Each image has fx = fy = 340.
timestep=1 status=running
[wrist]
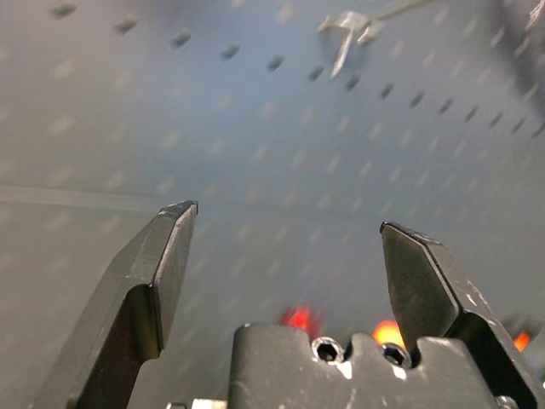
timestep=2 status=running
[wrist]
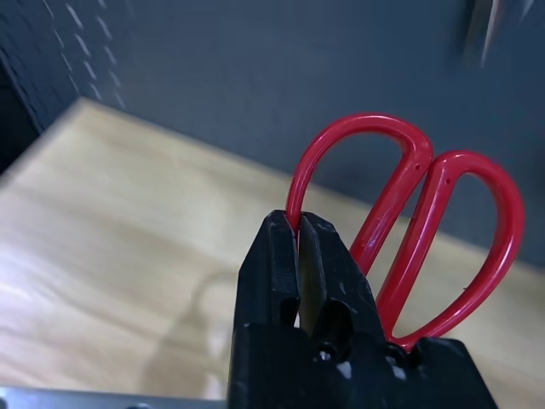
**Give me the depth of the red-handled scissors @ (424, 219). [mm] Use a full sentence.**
Measured from the camera, the red-handled scissors @ (424, 219) are 113 mm away.

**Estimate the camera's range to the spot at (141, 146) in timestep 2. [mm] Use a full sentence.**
Relative to the camera, the spot at (141, 146) in timestep 2 sits at a depth of 316 mm.

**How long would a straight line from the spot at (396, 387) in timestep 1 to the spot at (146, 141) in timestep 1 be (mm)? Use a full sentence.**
Measured in 3D, the distance from the spot at (396, 387) in timestep 1 to the spot at (146, 141) in timestep 1 is 159 mm.

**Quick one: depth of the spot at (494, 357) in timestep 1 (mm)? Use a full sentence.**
Looking through the camera, the spot at (494, 357) in timestep 1 is about 71 mm away.

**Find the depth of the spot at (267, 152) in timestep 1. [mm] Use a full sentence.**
The depth at the spot at (267, 152) in timestep 1 is 194 mm.

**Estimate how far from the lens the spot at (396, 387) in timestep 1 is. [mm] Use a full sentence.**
The distance from the camera to the spot at (396, 387) in timestep 1 comes out to 58 mm.

